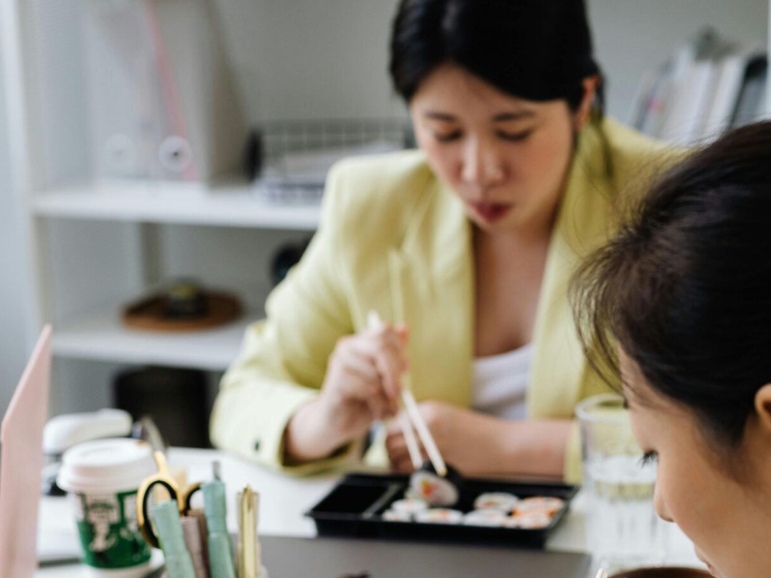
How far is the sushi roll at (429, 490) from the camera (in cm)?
170.8
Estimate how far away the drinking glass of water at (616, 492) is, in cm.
156.4
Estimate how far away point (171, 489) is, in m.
1.356
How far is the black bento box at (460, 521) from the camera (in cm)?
168.1
